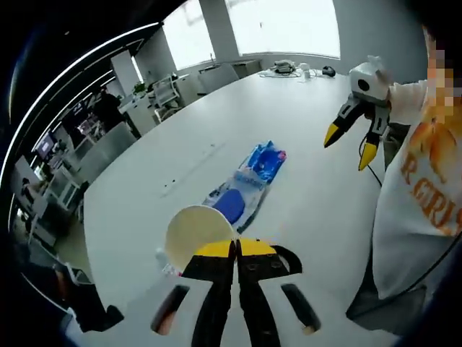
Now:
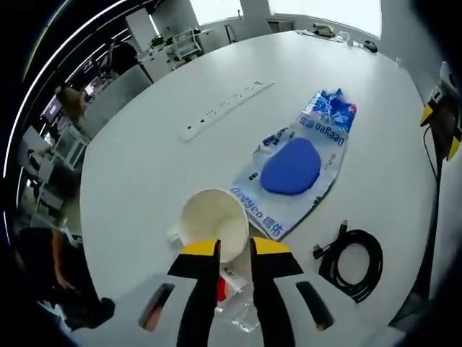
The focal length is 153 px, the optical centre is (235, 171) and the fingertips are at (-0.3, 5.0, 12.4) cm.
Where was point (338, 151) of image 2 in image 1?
[258, 194]
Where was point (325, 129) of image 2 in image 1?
[250, 180]
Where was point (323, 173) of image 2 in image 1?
[245, 211]
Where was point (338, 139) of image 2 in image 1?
[259, 186]
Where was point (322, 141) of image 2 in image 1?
[247, 189]
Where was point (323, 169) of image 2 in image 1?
[246, 208]
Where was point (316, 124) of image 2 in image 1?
[243, 178]
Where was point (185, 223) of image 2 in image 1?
[170, 241]
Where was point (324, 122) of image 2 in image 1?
[250, 175]
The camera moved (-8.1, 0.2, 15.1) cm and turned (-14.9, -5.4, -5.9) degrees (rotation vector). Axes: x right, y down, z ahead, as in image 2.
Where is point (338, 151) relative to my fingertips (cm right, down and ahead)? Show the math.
Same point in image 1: (258, 194)
Lens distortion: too large to triangulate
Depth ≈ 21.0 cm
Right of the camera ≈ 17.2 cm
Down from the camera ≈ -3.4 cm
From the fingertips = (right, down, depth) - fingertips = (17.2, -3.4, 21.0) - (-0.3, 5.0, 12.4) = (17.5, -8.4, 8.6) cm
Between the fingers? no
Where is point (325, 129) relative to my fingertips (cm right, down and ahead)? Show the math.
Same point in image 1: (250, 180)
Lens distortion: too large to triangulate
Depth ≈ 22.5 cm
Right of the camera ≈ 15.8 cm
Down from the camera ≈ -7.4 cm
From the fingertips = (right, down, depth) - fingertips = (15.8, -7.4, 22.5) - (-0.3, 5.0, 12.4) = (16.1, -12.4, 10.1) cm
Between the fingers? no
